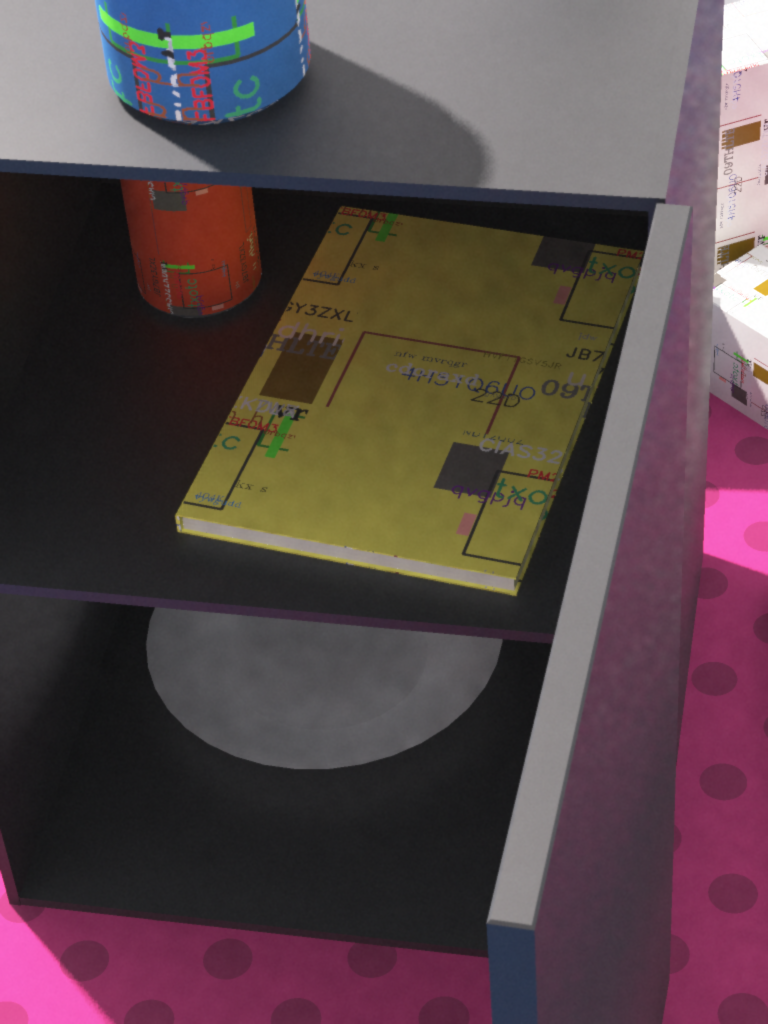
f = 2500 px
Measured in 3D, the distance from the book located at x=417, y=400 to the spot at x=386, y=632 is 0.9 feet.
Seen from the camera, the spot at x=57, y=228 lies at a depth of 4.4 feet.
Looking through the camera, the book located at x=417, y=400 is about 4.1 feet away.
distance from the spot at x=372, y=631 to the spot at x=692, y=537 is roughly 0.7 feet
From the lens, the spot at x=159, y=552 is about 3.9 feet away.
